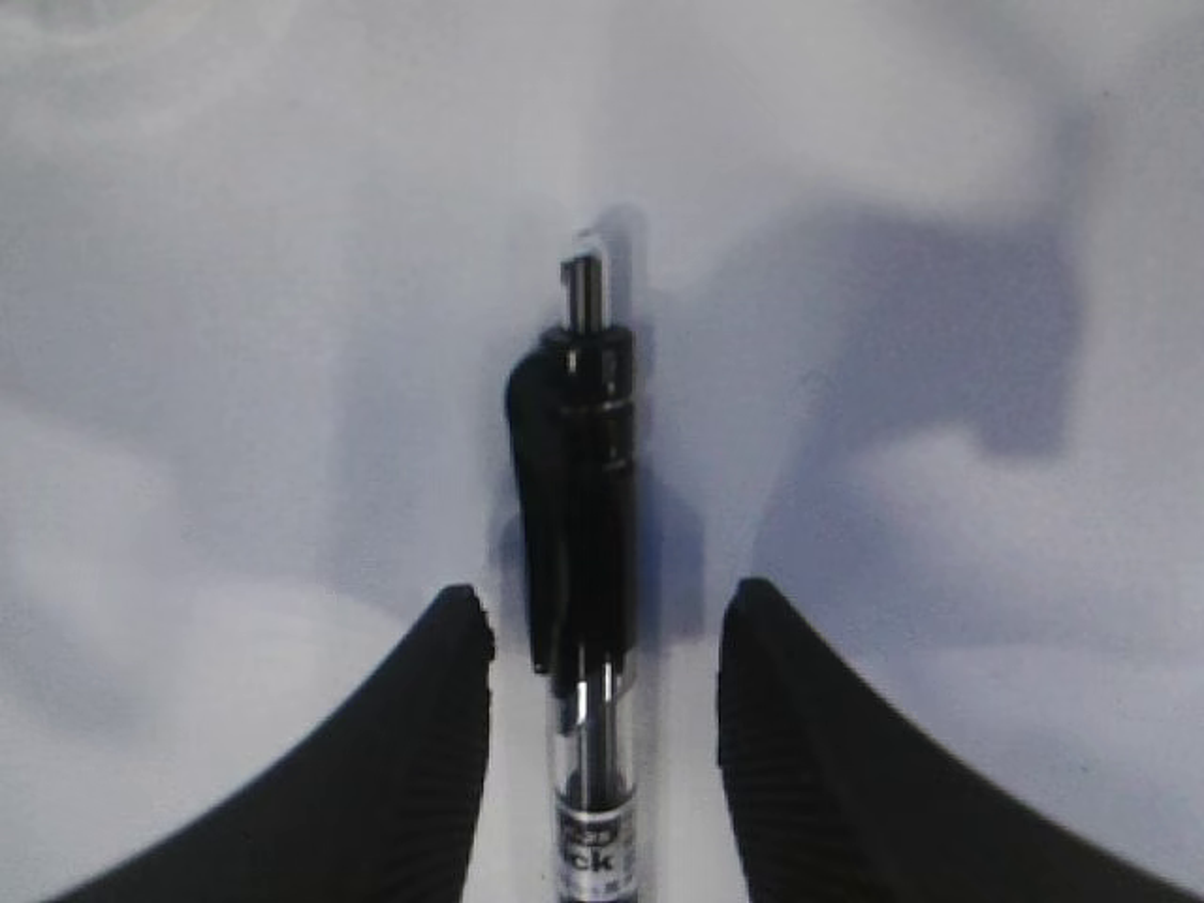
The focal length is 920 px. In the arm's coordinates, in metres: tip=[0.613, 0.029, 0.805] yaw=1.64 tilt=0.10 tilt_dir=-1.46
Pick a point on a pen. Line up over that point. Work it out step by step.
Pen: at (589, 490)
Going straight down, the gripper lands at: (596, 609)
Offset right in the image ≈ -0.001 m
Offset up in the image ≈ 0.019 m
Image right, in the arm's axes = (cos(yaw), sin(yaw)) = (cos(1.64), sin(1.64)) = (-0.069, 0.998)
Image up, in the arm's axes = (-sin(yaw), cos(yaw)) = (-0.998, -0.069)
Move = offset right × image right + offset up × image up = -0.001 × (-0.069, 0.998) + 0.019 × (-0.998, -0.069) = (-0.019, -0.002) m
New position = tip + move = (0.613, 0.029) + (-0.019, -0.002) = (0.594, 0.027) m
Distance to move = √((-0.019)² + (-0.002)²) = 0.019 m
Lined up before moving (within 0.02 m)? 0.019 < 0.02, so yes
